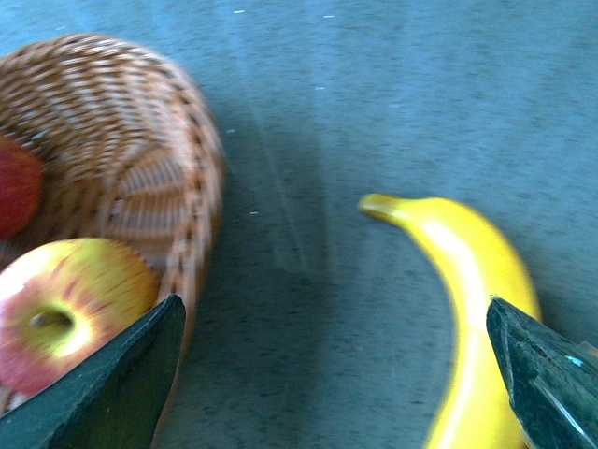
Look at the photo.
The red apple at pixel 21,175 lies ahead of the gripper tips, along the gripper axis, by 0.136 m.
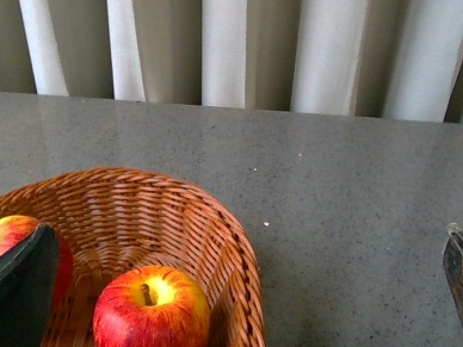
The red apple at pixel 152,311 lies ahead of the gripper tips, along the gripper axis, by 0.114 m.
